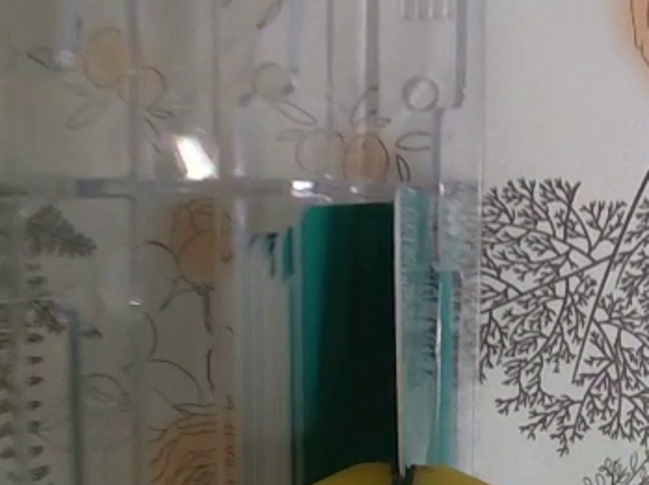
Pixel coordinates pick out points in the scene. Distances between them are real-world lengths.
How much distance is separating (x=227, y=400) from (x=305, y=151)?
57 millimetres

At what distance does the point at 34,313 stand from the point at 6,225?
0.021m

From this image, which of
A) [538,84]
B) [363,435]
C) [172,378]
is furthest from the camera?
[172,378]

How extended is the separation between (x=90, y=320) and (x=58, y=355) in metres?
0.012

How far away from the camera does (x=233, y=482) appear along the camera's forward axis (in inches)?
6.38

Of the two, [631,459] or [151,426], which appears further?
[151,426]

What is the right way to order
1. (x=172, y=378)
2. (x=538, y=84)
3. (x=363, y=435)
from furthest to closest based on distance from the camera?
(x=172, y=378) → (x=538, y=84) → (x=363, y=435)

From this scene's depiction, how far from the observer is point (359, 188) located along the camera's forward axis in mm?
150

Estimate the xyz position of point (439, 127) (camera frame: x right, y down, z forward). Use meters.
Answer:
(0.023, -0.023, 0.145)

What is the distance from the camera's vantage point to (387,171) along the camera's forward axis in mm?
148

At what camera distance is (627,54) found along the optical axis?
0.135 metres

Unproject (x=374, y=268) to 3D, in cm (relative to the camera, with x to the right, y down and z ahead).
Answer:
(0.7, 0.4, 10.4)

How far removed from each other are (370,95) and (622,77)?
50 millimetres

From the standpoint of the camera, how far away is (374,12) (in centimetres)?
14.6

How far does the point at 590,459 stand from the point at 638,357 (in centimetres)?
2.3

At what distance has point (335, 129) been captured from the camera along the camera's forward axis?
0.150 meters

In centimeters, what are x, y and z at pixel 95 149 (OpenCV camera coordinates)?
(-5.0, -2.1, 16.4)

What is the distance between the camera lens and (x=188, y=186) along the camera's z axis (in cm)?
16.0

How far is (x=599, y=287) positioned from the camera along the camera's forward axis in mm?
139

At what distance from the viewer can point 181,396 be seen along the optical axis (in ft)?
0.538

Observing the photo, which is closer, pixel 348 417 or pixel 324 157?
pixel 348 417

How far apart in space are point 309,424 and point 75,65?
104 mm
